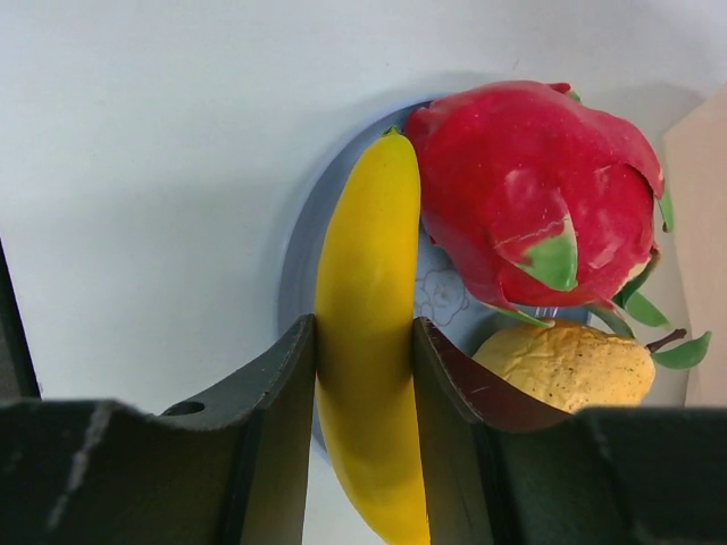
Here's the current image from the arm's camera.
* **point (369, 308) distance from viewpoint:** 13.2 centimeters
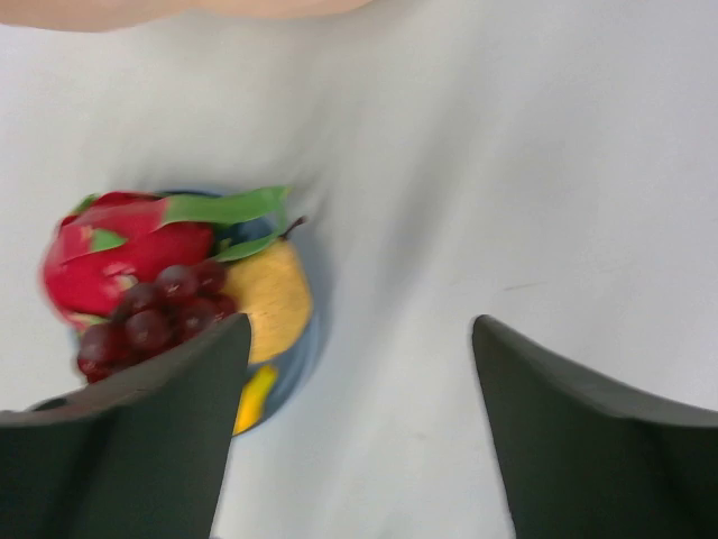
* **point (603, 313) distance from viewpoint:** 32.5 centimeters
